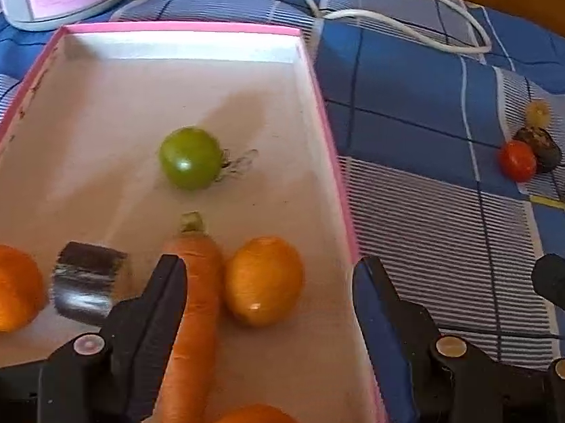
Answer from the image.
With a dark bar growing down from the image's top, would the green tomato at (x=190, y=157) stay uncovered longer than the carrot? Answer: no
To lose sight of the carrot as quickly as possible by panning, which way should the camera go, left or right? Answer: right
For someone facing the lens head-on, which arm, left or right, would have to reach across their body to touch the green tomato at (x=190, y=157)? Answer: left
